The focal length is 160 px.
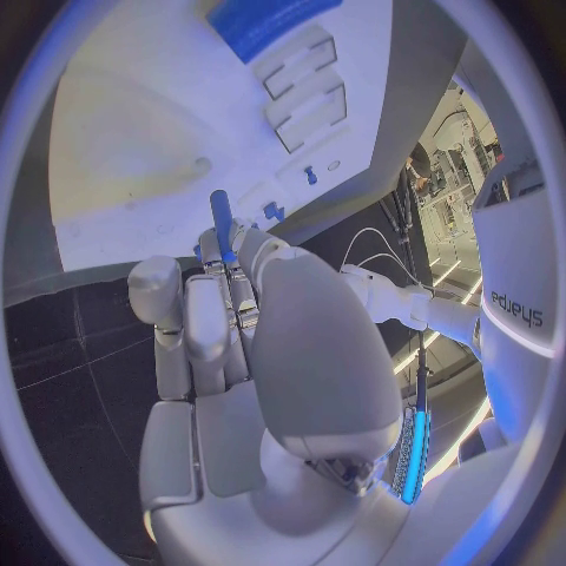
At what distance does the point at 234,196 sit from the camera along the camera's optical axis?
201 mm

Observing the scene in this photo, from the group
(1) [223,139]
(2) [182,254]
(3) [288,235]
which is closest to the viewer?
(1) [223,139]

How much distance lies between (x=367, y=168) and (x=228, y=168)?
288mm

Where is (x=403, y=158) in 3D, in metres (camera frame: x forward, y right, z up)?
(0.276, 0.318, 0.249)

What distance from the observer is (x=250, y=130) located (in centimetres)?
11.8

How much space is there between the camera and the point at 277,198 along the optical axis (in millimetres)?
251

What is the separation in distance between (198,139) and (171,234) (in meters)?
0.142

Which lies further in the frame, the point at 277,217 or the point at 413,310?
the point at 413,310

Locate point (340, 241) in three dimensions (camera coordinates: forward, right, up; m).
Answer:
(0.693, 0.291, 0.153)

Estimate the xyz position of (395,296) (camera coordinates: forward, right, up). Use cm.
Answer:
(37.5, 33.4, -3.2)

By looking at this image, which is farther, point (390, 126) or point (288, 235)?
point (288, 235)

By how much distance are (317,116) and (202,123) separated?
0.097m

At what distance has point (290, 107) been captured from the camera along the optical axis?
97mm

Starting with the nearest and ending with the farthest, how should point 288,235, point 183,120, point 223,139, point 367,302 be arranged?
point 183,120 < point 223,139 < point 367,302 < point 288,235

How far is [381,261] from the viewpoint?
0.642 meters

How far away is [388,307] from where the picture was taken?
36.8 centimetres

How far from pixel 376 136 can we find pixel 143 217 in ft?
1.093

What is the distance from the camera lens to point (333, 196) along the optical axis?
35.3 cm

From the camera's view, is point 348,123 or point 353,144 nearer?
point 348,123

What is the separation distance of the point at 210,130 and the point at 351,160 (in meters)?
0.231

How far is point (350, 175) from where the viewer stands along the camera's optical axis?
0.275 meters

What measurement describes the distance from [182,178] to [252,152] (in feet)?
0.248

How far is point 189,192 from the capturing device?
0.153m
